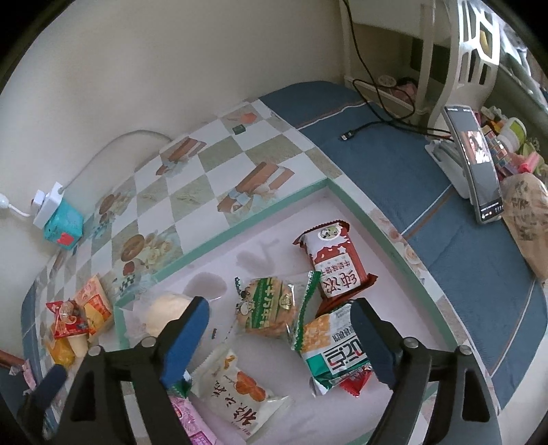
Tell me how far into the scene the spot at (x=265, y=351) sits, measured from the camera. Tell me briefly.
The camera is 6.7 inches from the spot at (x=265, y=351).

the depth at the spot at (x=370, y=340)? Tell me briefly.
Approximately 3.1 inches.

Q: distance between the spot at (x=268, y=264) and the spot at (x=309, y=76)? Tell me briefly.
roughly 17.7 inches

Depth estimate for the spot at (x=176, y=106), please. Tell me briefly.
Close to 12.1 inches.

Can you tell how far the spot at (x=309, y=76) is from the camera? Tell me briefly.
The spot at (x=309, y=76) sits about 14.9 inches away.

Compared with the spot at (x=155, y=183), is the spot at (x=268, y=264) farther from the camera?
No.

